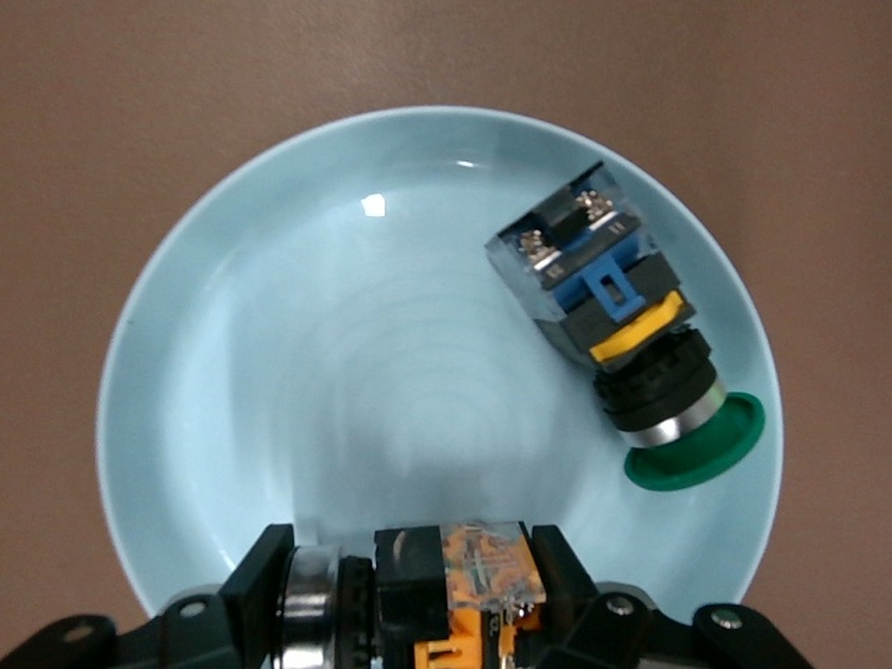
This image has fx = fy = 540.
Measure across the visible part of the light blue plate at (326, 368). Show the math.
Actual span: about 17.5 cm
Edge pixels: (107, 357), (772, 365)
Span in pixels = sqrt((772 - 107)^2 + (365 - 357)^2) = 665 px
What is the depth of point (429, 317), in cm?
16.0
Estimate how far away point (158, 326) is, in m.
0.149
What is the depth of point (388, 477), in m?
0.165
